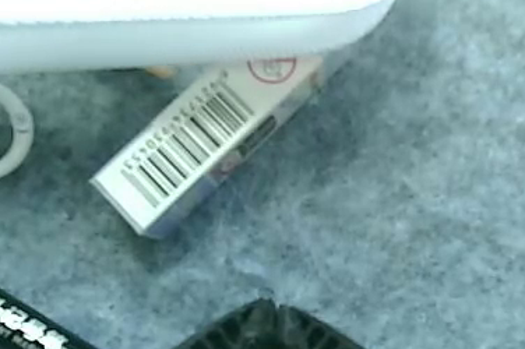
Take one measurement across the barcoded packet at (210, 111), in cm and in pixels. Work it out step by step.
True span ≈ 1.9 cm
Edge pixels: (187, 86), (250, 154)
Span in pixels = √((250 − 187)² + (154 − 86)²) = 93 px
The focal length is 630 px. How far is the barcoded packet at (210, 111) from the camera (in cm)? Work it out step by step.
Distance from the camera = focal length × true span ÷ span in pixels = 630 × 1.9 ÷ 93 = 12.9 cm
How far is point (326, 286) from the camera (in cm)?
13.5
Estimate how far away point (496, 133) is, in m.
0.139
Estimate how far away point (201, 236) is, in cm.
13.7
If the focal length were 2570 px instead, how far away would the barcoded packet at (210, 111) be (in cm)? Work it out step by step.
Distance from the camera = focal length × true span ÷ span in pixels = 2570 × 1.9 ÷ 93 = 52.5 cm
